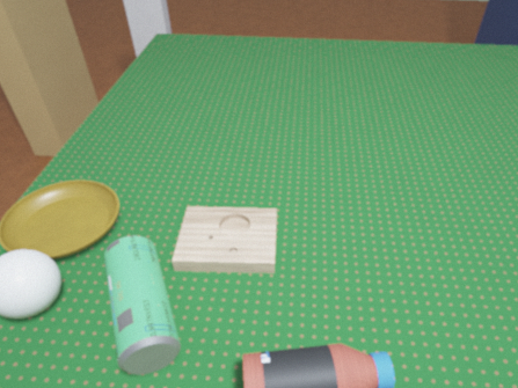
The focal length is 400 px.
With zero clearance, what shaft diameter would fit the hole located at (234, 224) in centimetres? 3.8 centimeters
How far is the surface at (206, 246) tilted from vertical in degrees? 89°
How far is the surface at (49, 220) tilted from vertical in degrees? 90°
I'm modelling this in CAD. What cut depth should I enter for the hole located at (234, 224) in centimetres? 0.8 centimeters
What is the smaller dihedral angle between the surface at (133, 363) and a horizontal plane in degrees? 90°
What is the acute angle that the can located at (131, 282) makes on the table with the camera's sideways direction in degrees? 69°
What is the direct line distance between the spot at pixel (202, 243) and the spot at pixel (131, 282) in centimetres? 10.1 centimeters
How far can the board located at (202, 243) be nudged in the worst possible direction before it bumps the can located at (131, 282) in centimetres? 1.4 centimeters
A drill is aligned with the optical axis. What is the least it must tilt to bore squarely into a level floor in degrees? 49°
